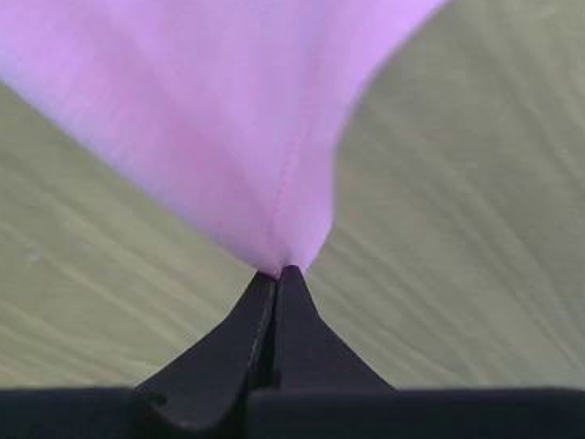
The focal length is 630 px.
Has the point at x=253, y=67 got more than 31 cm of space between it and the camera?
=> No.
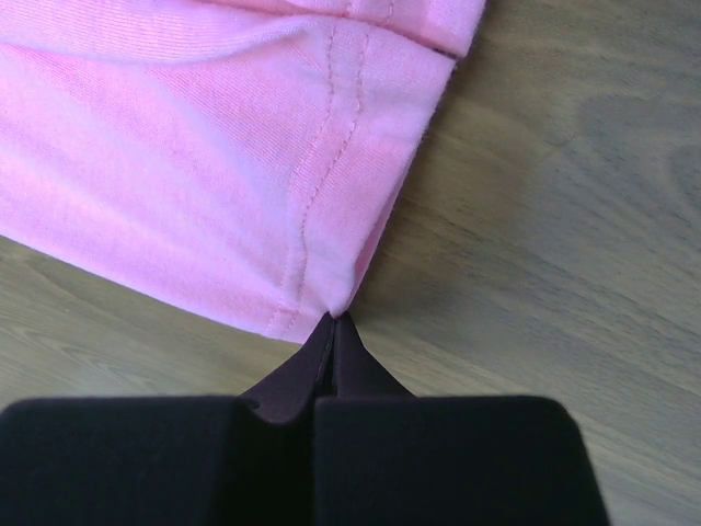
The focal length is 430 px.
Has the point at x=331, y=225 got more than 5 cm of space between it and the camera?
=> Yes.
